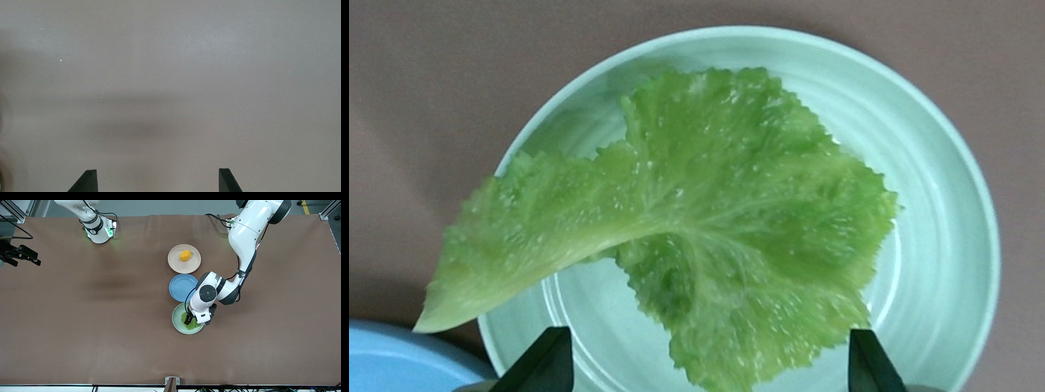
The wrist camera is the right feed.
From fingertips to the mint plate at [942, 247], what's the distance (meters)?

0.101 m.

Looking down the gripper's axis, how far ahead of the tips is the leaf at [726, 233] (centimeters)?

1.2 cm.

